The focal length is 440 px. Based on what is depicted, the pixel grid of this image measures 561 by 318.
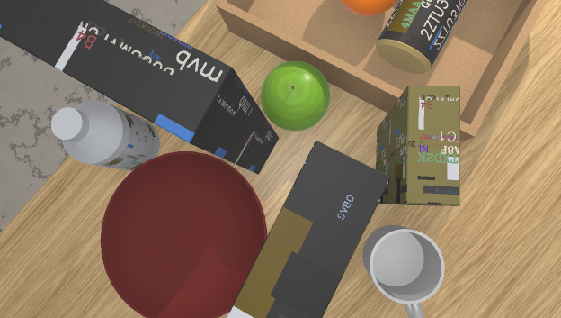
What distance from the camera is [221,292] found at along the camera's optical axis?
0.499m

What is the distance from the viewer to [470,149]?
0.508m

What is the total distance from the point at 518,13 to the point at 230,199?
39.0cm

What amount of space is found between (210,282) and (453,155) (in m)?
0.314

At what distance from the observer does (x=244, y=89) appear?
29.8 centimetres

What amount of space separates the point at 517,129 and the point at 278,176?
0.908 ft

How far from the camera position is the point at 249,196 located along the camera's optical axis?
0.495 metres

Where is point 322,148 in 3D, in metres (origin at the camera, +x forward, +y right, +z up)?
(0.321, 0.030, 0.008)

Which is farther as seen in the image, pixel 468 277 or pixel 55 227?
pixel 55 227

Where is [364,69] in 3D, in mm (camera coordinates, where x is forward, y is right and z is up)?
(526, 100, 106)

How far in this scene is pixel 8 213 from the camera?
1.214 m

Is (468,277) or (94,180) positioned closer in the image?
(468,277)

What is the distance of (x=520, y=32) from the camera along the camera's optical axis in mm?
442

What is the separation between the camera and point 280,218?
31.9 centimetres

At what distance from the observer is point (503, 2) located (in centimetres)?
51.8

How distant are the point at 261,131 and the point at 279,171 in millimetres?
118
